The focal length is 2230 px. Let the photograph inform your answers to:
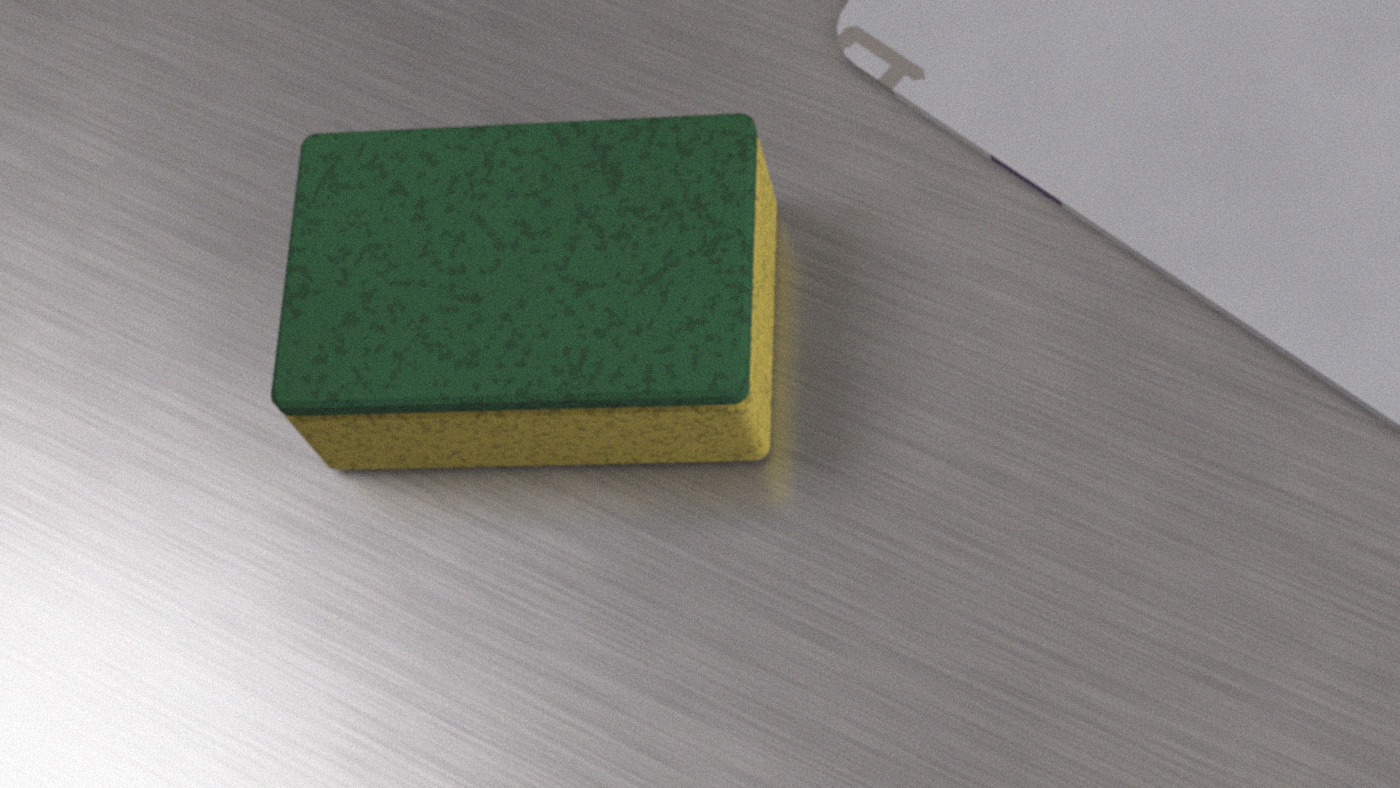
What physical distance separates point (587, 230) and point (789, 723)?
0.099 m

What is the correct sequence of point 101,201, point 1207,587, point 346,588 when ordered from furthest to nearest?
point 101,201 → point 346,588 → point 1207,587

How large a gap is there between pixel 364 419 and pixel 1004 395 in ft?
0.401

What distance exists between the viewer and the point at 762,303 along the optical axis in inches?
16.77

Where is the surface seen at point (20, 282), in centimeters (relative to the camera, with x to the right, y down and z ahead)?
(-14.5, -2.4, 47.5)

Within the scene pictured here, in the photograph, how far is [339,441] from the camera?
0.429 metres

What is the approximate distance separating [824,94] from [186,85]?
0.141m

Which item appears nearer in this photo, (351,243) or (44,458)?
(351,243)

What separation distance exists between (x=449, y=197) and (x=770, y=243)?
64 mm

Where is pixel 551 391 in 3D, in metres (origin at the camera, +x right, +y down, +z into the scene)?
(-0.027, 0.000, 0.406)

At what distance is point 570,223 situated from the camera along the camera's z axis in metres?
0.419

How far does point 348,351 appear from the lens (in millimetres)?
416

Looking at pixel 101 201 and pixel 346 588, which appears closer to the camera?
pixel 346 588

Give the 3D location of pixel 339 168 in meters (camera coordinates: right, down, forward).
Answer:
(-0.070, -0.044, 0.432)

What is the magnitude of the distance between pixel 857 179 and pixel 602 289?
69mm

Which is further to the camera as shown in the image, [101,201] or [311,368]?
[101,201]

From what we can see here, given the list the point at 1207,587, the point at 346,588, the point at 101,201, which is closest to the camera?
the point at 1207,587

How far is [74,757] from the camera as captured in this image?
0.431 m

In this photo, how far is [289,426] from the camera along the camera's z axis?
1.481ft

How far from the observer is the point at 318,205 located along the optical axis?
16.90 inches

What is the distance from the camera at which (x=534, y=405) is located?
1.341 feet

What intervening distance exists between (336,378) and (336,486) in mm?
38

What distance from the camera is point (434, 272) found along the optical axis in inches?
16.52
